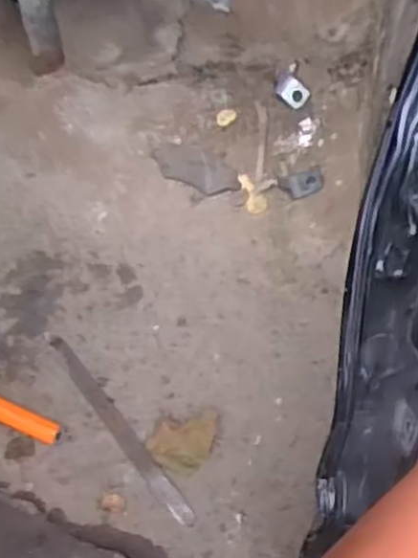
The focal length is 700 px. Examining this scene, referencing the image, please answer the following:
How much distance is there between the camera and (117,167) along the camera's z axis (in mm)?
877

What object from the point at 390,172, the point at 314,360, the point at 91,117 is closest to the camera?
the point at 390,172

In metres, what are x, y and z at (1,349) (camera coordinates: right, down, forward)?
(-0.221, 0.077, 0.743)

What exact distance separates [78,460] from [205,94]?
1.559ft

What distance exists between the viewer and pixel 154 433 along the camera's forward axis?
0.723 meters

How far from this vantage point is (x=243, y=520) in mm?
685

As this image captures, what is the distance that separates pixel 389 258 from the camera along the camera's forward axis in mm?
541

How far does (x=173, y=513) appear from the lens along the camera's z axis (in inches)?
27.07

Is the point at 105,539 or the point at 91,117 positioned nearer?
the point at 105,539

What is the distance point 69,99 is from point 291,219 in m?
0.303

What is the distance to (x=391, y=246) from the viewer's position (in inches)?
21.21

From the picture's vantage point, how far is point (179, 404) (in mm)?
742

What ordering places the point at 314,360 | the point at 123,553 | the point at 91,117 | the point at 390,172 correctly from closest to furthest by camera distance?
the point at 390,172, the point at 123,553, the point at 314,360, the point at 91,117

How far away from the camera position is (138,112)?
0.907 metres

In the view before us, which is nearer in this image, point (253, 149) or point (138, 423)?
point (138, 423)

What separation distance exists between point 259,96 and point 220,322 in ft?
0.980

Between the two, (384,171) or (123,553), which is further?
(123,553)

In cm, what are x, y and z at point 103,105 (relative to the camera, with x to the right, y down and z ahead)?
(-12.7, -19.8, 90.6)

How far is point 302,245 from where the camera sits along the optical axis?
0.858 meters

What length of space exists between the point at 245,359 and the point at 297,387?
0.065 meters

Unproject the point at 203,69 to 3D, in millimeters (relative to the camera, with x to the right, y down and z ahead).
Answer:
(-8, -244, 936)

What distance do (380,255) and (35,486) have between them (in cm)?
40.2

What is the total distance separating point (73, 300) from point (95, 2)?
0.322 metres
